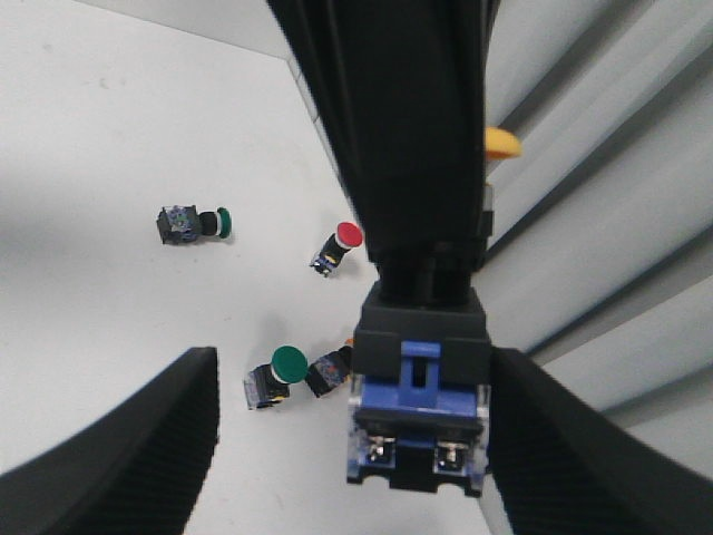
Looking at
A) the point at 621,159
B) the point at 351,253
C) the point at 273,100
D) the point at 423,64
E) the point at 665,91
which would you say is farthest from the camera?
the point at 273,100

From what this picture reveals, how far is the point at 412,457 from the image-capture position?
119 millimetres

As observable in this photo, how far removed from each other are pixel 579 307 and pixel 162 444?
0.545m

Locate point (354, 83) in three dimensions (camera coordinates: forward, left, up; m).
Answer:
(0.096, 0.000, 0.030)

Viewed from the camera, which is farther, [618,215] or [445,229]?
[618,215]

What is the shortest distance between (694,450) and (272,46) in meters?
0.857

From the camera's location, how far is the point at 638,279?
530 mm

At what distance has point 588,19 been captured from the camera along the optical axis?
0.546m

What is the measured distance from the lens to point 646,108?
0.512 meters

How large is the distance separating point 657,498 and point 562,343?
562 mm

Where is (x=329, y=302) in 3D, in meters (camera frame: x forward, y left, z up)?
(0.723, 0.031, -0.063)

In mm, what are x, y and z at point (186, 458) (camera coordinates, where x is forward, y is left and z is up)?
(94, 28, -35)

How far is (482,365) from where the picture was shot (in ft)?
0.372

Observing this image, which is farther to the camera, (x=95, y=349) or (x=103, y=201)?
(x=103, y=201)

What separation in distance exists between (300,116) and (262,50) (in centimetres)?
15.3

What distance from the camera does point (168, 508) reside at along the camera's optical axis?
8.7 cm

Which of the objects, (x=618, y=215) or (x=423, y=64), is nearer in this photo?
(x=423, y=64)

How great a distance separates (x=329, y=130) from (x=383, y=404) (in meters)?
0.057

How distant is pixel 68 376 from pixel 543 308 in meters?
0.467

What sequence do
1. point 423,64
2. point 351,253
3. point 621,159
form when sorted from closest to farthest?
point 423,64 → point 621,159 → point 351,253

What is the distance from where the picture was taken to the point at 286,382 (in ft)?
1.733

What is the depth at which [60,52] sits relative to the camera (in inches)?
27.78

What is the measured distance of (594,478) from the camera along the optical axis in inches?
2.78
